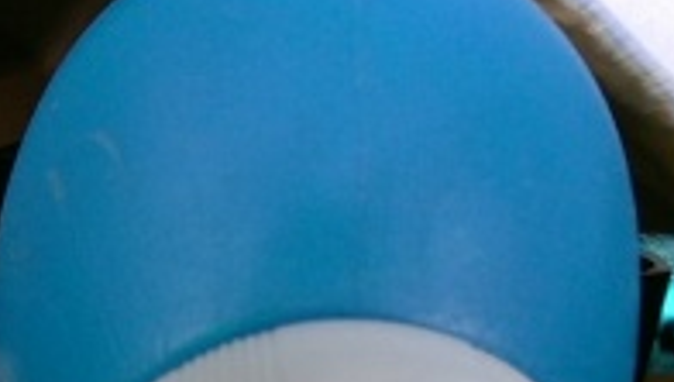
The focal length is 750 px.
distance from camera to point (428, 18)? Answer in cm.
7.0 centimeters.
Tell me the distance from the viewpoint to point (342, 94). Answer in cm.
6.7 centimeters.
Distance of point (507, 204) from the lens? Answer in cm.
7.0 centimeters.
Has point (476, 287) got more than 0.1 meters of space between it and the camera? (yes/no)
No.
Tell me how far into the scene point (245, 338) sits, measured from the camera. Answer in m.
0.062 meters.
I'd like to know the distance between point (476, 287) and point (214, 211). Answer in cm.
2.3 centimeters.
